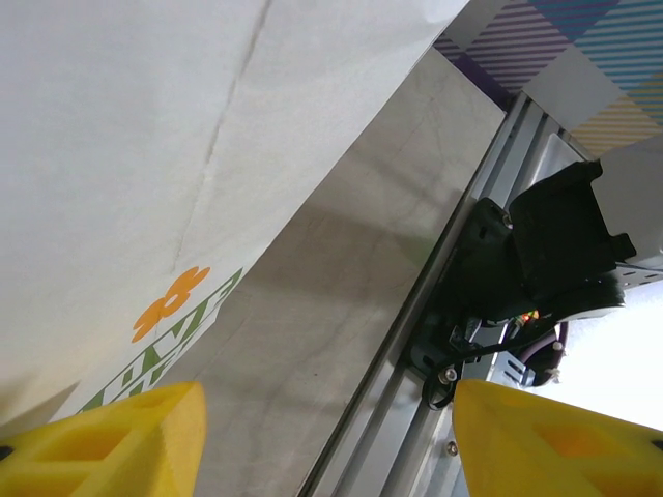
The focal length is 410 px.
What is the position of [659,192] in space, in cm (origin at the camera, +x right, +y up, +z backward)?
(16.4, 2.8, -19.8)

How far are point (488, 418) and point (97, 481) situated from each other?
6.5 centimetres

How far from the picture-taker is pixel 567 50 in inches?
18.61

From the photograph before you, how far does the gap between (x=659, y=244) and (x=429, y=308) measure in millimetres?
163

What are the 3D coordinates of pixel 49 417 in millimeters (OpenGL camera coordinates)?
(-61, -37, -88)

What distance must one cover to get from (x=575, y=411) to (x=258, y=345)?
0.217 meters

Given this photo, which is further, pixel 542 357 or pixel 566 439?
pixel 542 357

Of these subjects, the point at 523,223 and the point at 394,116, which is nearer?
the point at 523,223

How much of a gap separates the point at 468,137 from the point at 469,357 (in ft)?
0.827

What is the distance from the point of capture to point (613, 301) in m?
0.229

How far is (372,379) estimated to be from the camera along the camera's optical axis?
0.963 feet

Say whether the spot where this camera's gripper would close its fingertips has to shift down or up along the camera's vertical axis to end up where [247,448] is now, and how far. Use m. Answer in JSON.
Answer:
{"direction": "down", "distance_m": 0.084}

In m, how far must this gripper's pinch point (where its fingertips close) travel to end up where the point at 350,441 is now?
0.201

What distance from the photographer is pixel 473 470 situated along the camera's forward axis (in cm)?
8.2

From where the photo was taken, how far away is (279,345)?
274 millimetres

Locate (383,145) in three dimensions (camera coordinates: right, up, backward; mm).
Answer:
(55, 99, -385)

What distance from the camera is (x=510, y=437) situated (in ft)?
0.217

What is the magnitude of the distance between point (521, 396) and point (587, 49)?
1.746ft

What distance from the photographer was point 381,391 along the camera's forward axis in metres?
0.293

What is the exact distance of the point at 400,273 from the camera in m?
0.338

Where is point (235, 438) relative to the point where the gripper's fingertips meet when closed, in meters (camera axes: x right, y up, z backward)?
(-0.055, -0.078, -0.149)

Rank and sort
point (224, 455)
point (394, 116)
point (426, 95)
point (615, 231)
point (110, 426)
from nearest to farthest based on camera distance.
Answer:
point (110, 426) < point (615, 231) < point (224, 455) < point (394, 116) < point (426, 95)

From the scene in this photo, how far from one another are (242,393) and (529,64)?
0.510 m

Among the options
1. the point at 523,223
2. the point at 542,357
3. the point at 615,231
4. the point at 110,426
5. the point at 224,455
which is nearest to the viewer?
the point at 110,426

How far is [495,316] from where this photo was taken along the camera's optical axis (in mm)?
319

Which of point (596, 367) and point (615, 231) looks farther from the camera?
point (596, 367)

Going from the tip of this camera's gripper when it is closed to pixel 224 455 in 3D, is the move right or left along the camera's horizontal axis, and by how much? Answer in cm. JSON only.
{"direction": "left", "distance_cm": 6.0}
